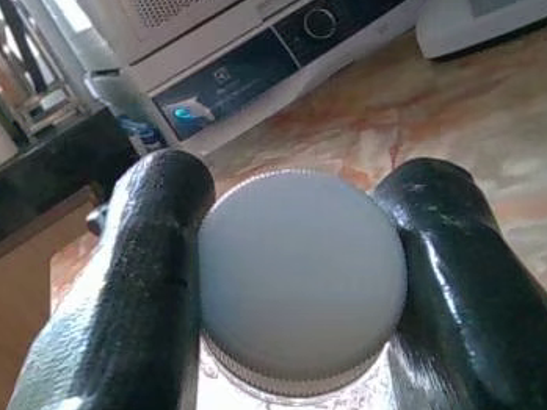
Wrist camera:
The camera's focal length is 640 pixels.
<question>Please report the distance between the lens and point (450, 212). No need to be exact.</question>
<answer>8 cm.</answer>
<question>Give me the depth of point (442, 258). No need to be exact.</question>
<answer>8 cm.</answer>
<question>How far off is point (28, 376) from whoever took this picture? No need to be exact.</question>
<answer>6 cm.</answer>
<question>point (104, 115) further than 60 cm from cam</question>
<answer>Yep.</answer>
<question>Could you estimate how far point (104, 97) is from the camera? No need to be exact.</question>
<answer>105 cm.</answer>
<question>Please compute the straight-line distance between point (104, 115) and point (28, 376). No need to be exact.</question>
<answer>96 cm.</answer>
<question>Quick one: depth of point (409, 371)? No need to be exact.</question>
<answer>8 cm.</answer>
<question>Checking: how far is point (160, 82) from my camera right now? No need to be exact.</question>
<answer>88 cm.</answer>
